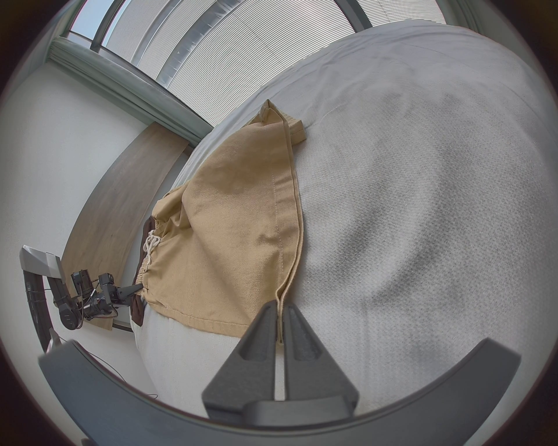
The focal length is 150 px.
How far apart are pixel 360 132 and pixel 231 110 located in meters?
1.30

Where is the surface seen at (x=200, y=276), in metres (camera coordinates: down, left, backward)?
(0.066, 0.096, -0.168)

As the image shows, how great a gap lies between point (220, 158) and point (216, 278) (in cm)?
12.7

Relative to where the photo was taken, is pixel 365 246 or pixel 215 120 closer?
pixel 365 246

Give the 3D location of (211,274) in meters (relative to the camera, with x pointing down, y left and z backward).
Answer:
(0.058, 0.075, -0.156)

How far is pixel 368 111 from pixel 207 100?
135.2 centimetres

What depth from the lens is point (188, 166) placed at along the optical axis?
85.2cm

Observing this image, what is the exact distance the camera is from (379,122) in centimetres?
9.7

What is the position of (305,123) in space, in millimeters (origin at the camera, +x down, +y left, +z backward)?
(-126, -35, -168)

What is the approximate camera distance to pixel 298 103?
221 millimetres

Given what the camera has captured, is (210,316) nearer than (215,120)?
Yes

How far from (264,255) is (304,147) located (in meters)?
0.12

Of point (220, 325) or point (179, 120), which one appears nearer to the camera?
point (220, 325)

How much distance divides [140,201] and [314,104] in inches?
44.15

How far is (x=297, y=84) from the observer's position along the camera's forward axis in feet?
0.95

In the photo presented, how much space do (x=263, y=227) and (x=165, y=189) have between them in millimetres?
1164

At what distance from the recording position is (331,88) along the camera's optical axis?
176 mm

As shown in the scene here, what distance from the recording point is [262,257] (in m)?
0.11

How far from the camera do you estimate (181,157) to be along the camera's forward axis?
1.08 m

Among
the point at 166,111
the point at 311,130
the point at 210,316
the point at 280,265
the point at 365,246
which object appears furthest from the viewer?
the point at 166,111

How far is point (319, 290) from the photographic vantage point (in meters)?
0.08

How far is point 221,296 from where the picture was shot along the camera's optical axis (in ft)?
0.44

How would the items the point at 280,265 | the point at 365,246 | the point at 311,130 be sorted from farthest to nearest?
the point at 311,130, the point at 280,265, the point at 365,246
